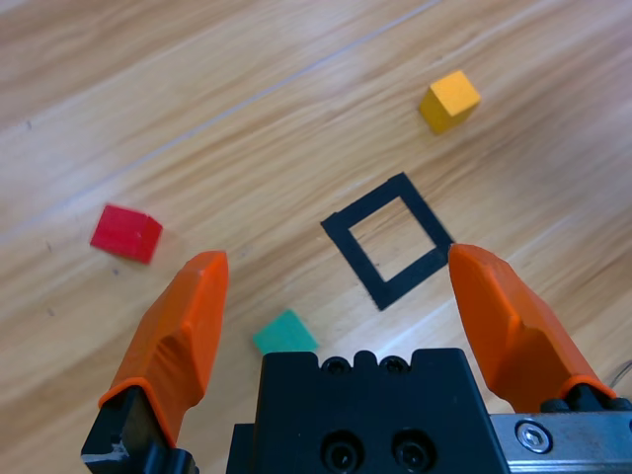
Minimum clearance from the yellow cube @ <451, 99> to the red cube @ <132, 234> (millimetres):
284
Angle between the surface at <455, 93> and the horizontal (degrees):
0
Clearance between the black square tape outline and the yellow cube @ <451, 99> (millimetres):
57
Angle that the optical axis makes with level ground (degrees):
76
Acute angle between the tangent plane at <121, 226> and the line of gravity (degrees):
89
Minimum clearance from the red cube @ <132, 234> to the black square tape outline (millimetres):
150
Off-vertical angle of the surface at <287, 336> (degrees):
84
